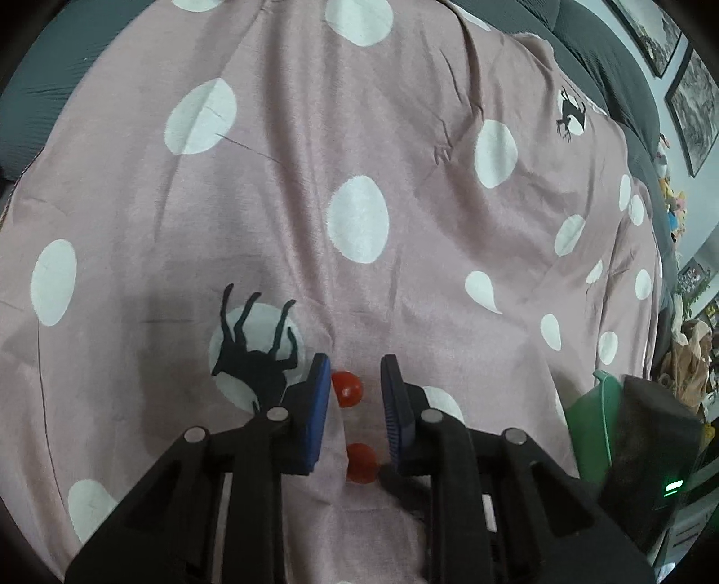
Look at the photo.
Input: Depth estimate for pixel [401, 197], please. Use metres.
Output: 0.246
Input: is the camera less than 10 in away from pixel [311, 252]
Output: Yes
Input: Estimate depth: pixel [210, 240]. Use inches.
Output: 6.4
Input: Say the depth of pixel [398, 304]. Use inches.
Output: 9.6
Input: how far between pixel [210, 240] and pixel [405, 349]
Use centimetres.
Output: 18.8
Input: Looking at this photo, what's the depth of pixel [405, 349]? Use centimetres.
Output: 25.1
